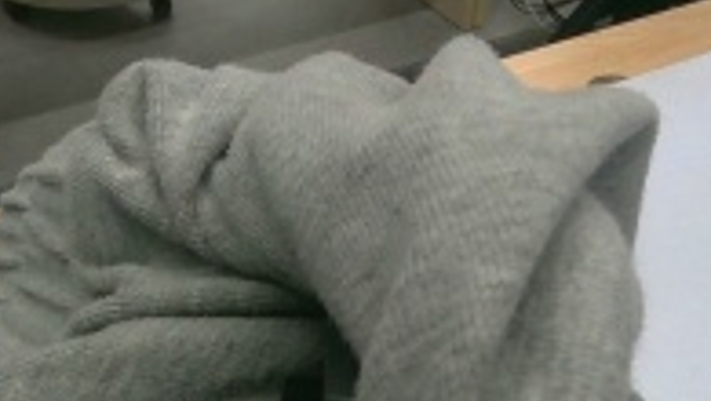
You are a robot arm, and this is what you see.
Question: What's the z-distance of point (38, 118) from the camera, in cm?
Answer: 172.8 centimeters.

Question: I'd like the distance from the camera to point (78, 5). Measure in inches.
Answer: It's roughly 76.8 inches from the lens.

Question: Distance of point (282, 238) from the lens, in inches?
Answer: Roughly 3.9 inches.

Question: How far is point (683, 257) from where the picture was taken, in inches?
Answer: 18.9 inches or so.

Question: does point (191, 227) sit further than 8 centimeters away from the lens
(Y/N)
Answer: Y

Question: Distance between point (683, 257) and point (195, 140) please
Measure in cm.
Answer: Close to 42.8 centimeters.

